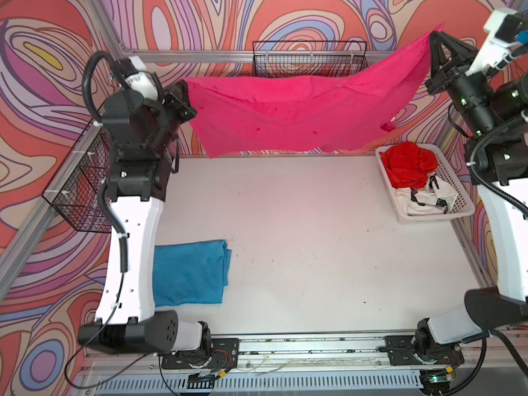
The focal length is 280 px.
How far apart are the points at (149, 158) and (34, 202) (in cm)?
37.5
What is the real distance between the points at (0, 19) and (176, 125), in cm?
40.6
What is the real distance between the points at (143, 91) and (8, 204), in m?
0.37
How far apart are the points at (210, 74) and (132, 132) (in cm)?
66.3
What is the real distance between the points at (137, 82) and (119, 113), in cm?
12.7
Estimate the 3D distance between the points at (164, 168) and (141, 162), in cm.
3.5
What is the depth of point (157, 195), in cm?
44.4
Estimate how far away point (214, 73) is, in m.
0.99
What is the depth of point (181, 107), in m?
0.52
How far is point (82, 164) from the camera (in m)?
0.69
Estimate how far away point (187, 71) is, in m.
0.98
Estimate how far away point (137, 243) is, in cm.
40.4
